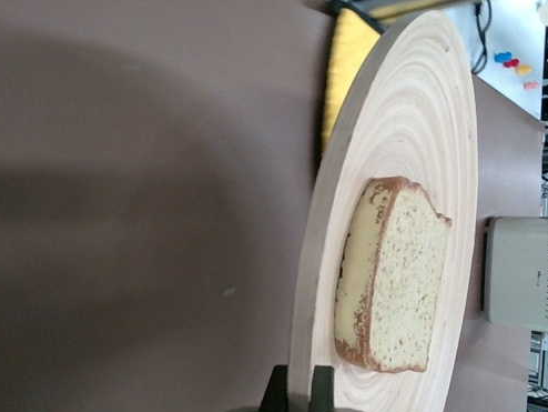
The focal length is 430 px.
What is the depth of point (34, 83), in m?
0.236
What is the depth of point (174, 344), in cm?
32.2
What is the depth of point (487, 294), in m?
0.973
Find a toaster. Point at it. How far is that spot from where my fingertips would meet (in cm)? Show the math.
Where the fingertips would meet: at (301, 407), depth ≈ 16.4 cm
Toaster: at (533, 267), depth ≈ 90.5 cm
Ahead = object depth - fingertip depth = 90.5 - 16.4 = 74.1 cm
Right of the fingertips ≈ 44.2 cm
Down from the fingertips ≈ -1.5 cm
Distance = sqrt(ahead^2 + right^2 + down^2) = sqrt(74.1^2 + 44.2^2 + (-1.5)^2) = 86.3 cm
